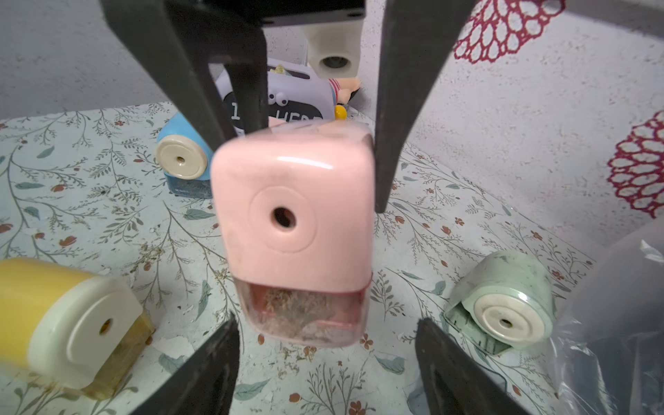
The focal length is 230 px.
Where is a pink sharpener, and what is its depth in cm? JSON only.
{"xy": [294, 175], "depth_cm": 6.9}
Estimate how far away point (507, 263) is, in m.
0.21
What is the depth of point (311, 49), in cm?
15.3
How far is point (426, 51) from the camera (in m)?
0.06
